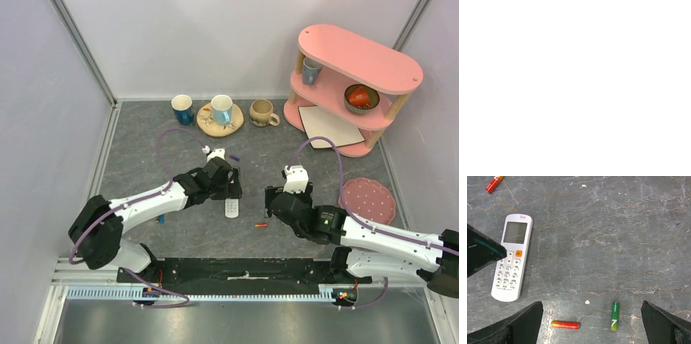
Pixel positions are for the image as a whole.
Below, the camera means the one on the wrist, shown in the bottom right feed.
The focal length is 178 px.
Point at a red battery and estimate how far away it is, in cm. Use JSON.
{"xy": [565, 324], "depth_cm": 27.5}
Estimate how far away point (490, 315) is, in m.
0.296
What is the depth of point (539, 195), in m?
0.314
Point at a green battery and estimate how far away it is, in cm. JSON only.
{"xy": [616, 316], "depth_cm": 27.0}
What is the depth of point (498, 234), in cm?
31.2
